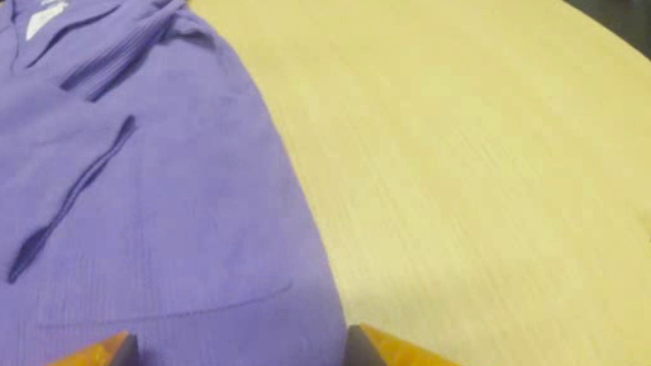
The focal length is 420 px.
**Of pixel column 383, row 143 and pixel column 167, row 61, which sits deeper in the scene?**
Pixel column 167, row 61

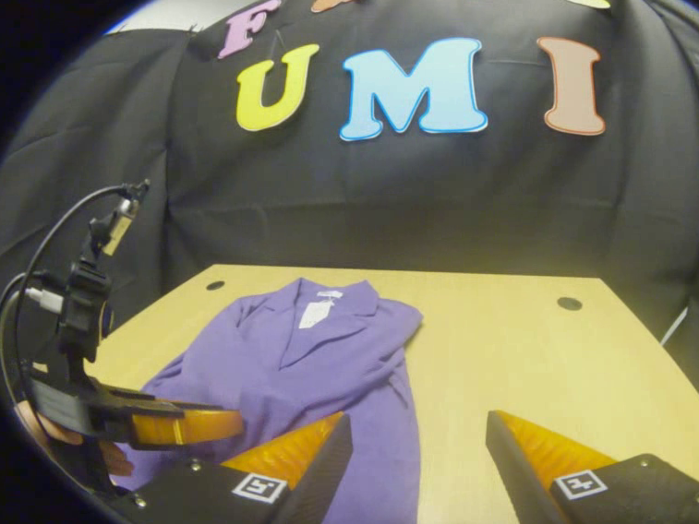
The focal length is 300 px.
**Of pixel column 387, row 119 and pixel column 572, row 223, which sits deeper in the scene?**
Pixel column 387, row 119

